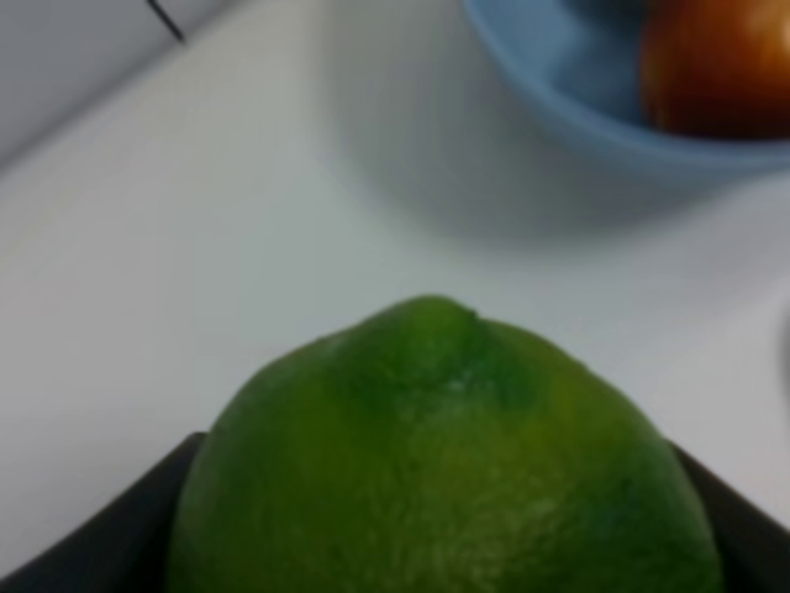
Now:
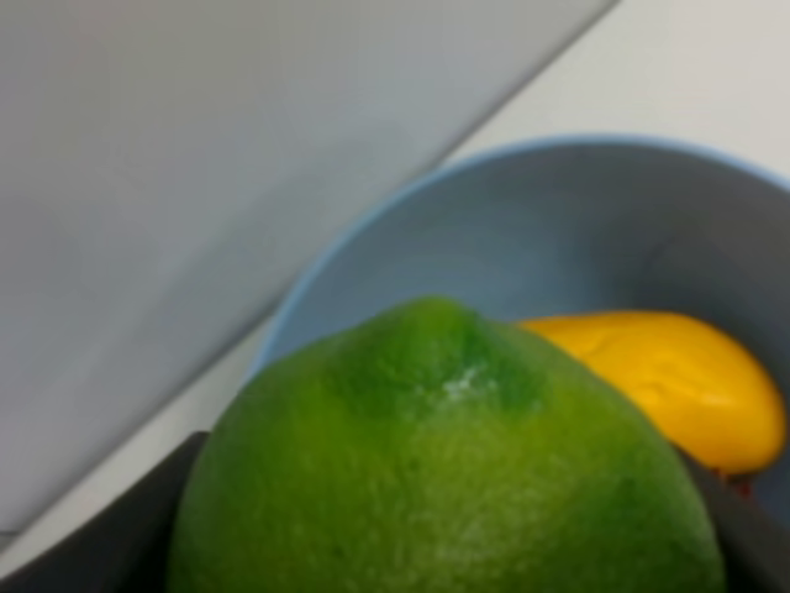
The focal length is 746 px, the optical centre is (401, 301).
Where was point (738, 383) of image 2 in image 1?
out of view
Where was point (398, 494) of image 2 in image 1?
moved
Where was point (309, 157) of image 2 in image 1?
out of view
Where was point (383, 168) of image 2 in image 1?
out of view
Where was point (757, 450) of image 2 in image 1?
out of view
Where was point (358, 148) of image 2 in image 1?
out of view
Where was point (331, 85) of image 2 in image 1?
out of view
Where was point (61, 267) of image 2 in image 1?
out of view
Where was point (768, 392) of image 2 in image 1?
out of view
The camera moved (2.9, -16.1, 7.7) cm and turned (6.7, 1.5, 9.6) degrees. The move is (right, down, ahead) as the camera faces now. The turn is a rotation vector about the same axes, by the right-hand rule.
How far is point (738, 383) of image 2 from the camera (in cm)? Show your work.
Match in image 1: out of view, so can't triangulate
Depth by eye ~ 23.1 cm
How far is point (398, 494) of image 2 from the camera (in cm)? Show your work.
Match in image 1: it moved, so can't triangulate
Depth by eye ~ 7.3 cm
